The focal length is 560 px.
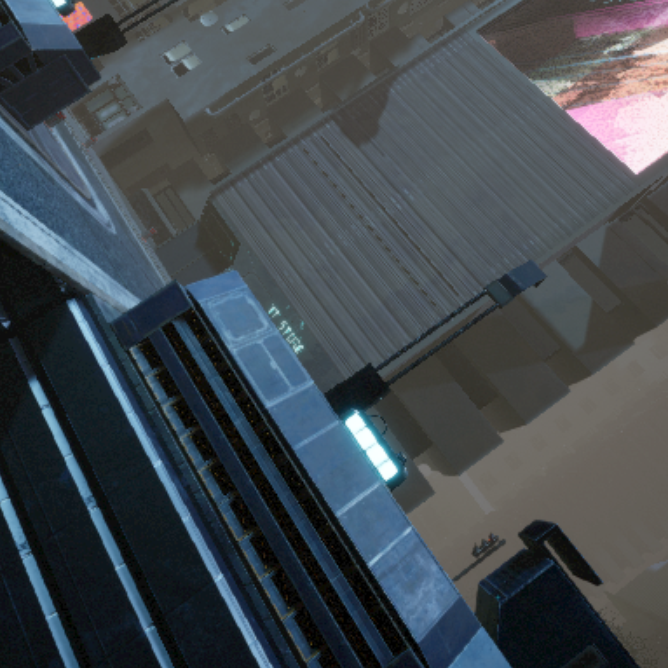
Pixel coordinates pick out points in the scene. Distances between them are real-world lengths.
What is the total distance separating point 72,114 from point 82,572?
74.6 feet

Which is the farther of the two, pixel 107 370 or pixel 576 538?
pixel 576 538

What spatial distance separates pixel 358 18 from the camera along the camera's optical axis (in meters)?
24.3

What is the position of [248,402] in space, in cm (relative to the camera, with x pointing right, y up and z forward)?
(-120, -89, 776)

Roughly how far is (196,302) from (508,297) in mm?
5703

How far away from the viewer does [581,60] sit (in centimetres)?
4220

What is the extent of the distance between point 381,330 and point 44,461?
42.3 feet

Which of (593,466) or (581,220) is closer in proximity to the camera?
(581,220)

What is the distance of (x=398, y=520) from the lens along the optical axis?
7733mm

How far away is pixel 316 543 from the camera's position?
723cm

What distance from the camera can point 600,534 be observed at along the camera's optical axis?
259ft

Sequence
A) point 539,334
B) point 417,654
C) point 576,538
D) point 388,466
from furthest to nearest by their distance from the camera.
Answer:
point 576,538 > point 539,334 > point 388,466 > point 417,654

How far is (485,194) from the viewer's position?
19.7 m

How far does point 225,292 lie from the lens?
27.6 feet

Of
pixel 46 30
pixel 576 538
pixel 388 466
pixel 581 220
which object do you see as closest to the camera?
pixel 388 466

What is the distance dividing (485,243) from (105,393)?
15022mm

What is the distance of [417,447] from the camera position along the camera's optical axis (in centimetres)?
2128

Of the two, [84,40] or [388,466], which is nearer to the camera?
[388,466]

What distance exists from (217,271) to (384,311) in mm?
6406

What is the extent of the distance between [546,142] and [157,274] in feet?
47.3

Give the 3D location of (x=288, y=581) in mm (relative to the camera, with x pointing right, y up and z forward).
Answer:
(-601, -3015, 7333)

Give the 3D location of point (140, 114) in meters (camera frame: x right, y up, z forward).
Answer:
(-8.58, 9.76, 23.04)

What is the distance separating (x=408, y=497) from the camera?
805 inches
